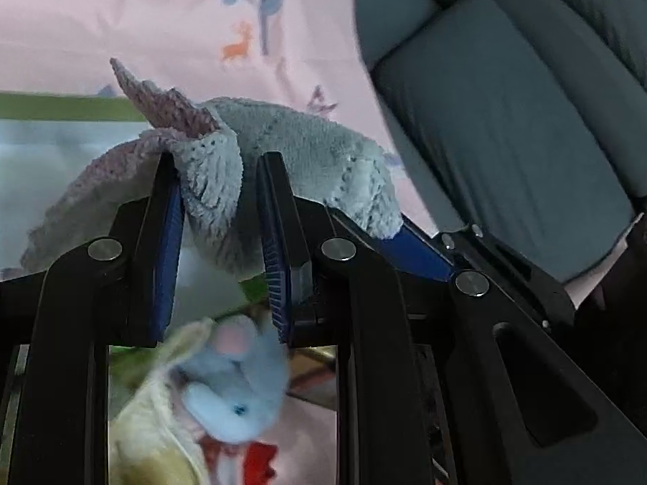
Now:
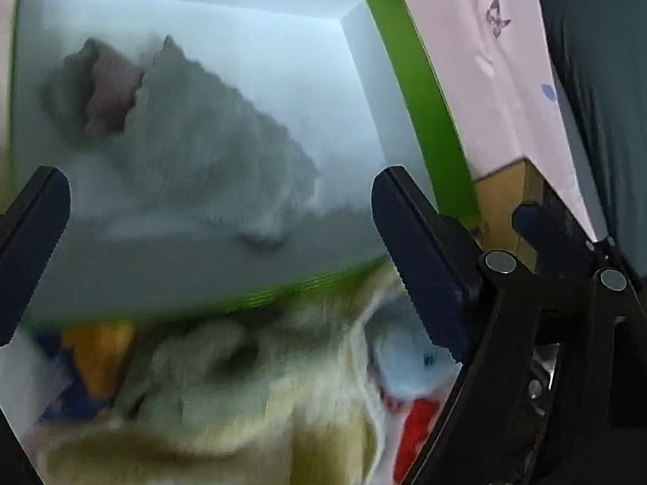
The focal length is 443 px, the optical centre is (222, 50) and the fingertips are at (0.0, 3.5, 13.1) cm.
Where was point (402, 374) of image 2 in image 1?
[224, 419]
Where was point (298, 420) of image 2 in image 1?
[122, 458]
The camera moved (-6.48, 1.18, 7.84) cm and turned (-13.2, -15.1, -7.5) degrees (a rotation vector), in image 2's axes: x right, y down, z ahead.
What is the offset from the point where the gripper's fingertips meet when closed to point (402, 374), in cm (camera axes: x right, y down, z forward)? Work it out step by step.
Match in image 1: (224, 419)
Lens distortion: too large to triangulate
Estimated depth: about 17.4 cm
Right of the camera: about 9.6 cm
Down from the camera: about 17.2 cm
From the fingertips = (right, down, depth) - fingertips = (9.6, 17.2, 17.4) - (0.0, 3.5, 13.1) = (9.6, 13.7, 4.3) cm
Would the fingertips close on that exact spot? no
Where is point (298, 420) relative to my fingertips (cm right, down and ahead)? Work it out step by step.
Match in image 1: (122, 458)
Lens distortion: too large to triangulate
Estimated depth: about 14.2 cm
Right of the camera: about 3.3 cm
Down from the camera: about 16.2 cm
From the fingertips = (right, down, depth) - fingertips = (3.3, 16.2, 14.2) - (0.0, 3.5, 13.1) = (3.3, 12.7, 1.1) cm
Would the fingertips close on that exact spot? no
